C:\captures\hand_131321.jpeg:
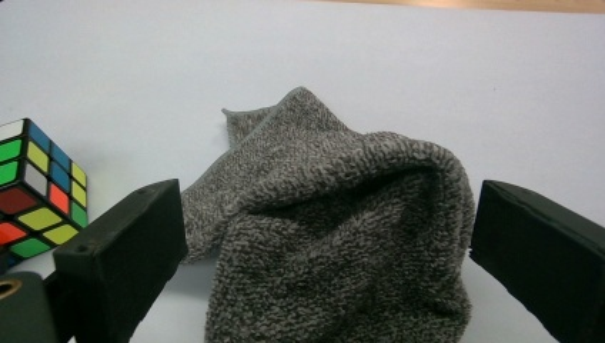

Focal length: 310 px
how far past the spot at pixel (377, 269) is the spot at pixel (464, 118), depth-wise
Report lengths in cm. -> 11.5 cm.
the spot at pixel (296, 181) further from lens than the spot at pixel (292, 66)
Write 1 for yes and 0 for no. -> 0
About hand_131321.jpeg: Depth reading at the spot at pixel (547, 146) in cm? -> 20.9 cm.
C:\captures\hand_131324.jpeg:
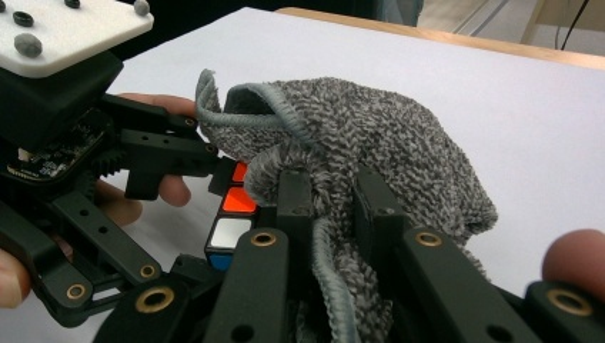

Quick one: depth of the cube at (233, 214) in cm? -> 14.5 cm.
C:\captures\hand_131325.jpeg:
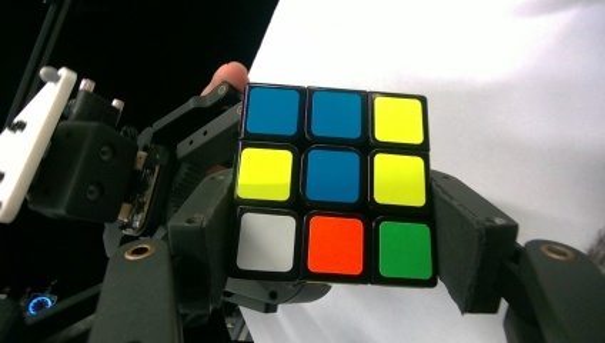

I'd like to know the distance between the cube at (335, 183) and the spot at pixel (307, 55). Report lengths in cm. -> 27.0 cm.
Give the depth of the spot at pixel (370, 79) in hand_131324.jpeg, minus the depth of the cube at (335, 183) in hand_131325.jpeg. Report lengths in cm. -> 25.2 cm.
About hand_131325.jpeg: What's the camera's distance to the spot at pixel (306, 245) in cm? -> 8.2 cm.
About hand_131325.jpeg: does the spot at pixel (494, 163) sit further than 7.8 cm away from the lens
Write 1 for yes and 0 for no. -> 1
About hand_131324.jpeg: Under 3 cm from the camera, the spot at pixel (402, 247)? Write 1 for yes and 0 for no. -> 0
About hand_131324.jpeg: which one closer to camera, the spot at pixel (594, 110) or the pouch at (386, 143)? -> The pouch at (386, 143).
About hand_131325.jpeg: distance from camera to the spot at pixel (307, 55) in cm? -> 32.5 cm.
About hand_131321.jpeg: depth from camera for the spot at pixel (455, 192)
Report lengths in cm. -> 10.1 cm.
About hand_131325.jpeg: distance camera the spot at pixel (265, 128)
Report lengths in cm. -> 9.0 cm.
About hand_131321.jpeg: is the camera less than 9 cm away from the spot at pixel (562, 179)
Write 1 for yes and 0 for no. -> 0
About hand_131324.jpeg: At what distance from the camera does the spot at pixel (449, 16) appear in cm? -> 214.5 cm.
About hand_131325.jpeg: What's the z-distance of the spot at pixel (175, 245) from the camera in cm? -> 6.5 cm.
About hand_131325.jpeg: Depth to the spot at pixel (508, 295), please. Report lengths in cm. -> 6.4 cm.
